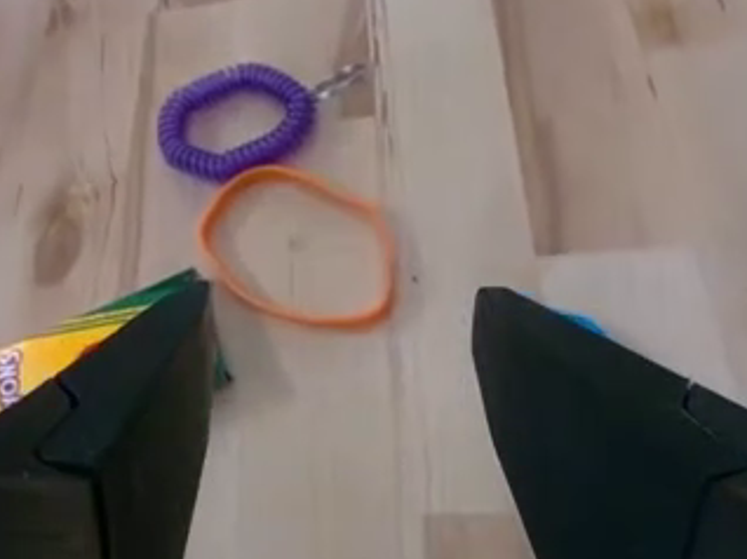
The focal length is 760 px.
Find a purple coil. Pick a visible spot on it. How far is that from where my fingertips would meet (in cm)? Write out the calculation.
Where the fingertips would meet: pixel (343, 332), depth ≈ 11.0 cm
Purple coil: pixel (198, 160), depth ≈ 26.0 cm
Ahead = object depth − fingertip depth = 26.0 − 11.0 = 15.0 cm
Right of the fingertips ≈ -3.5 cm
Down from the fingertips ≈ -3.2 cm
Total distance = √(ahead² + right² + down²) = √(15.0² + (-3.5)² + (-3.2)²) = 15.7 cm
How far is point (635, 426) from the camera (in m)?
0.067
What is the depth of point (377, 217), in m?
0.241
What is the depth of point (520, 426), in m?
0.090
